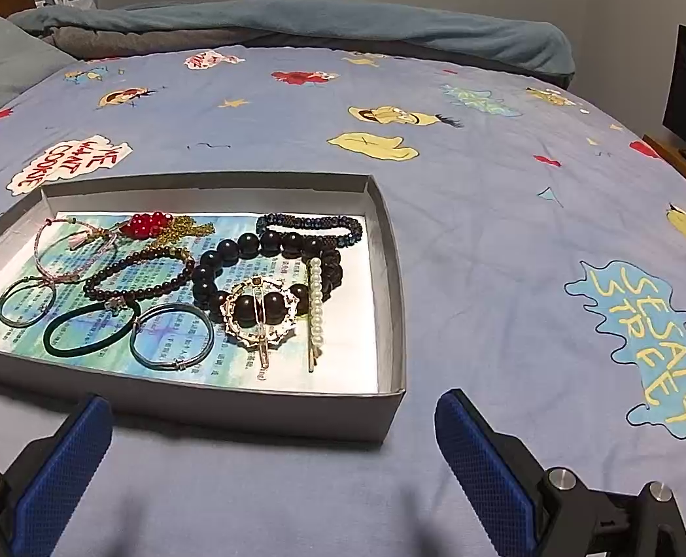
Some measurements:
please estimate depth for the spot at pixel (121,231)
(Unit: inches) It's roughly 11 in from the lens.
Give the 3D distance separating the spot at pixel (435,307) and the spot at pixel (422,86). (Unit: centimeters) It comes to 61 cm.
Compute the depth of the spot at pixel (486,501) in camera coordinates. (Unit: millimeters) Looks like 81 mm.
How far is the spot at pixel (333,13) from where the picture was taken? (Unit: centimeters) 98 cm from the camera.
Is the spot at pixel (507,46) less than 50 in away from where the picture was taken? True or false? True
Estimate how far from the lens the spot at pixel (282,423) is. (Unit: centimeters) About 15 cm from the camera.
